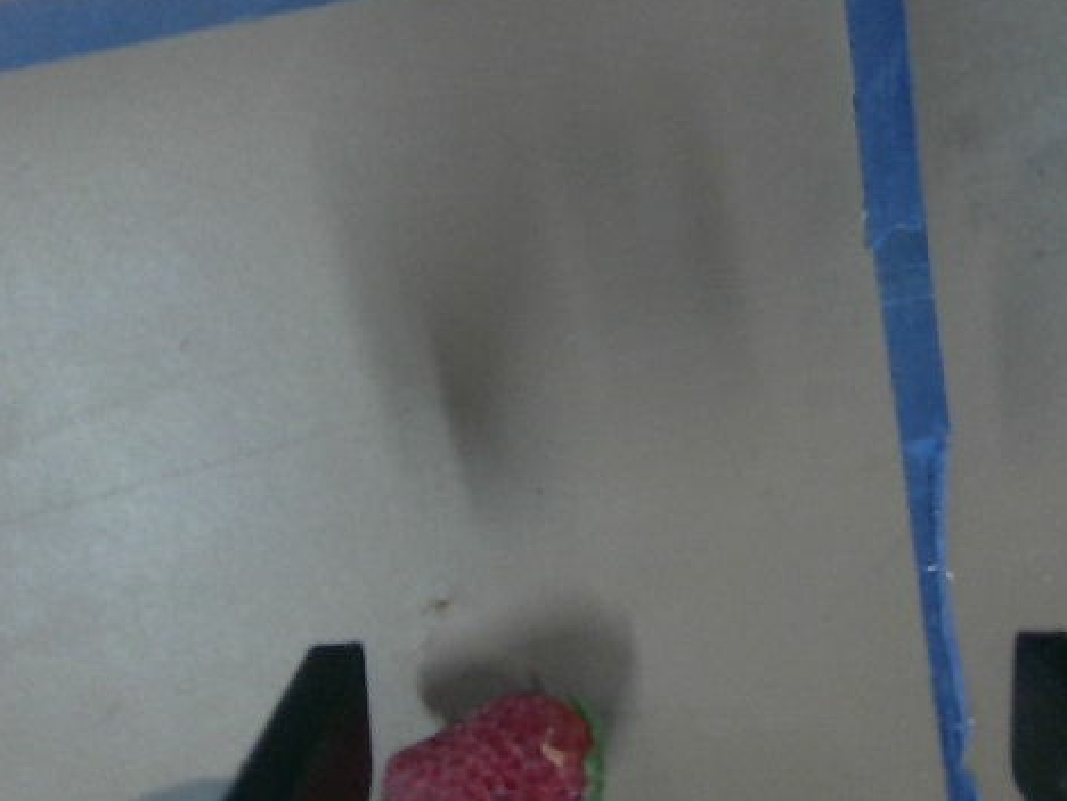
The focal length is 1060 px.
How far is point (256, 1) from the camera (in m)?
0.161
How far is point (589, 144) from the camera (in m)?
0.173
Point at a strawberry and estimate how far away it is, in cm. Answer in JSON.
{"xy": [516, 765], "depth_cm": 17.3}
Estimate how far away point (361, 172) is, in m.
0.169
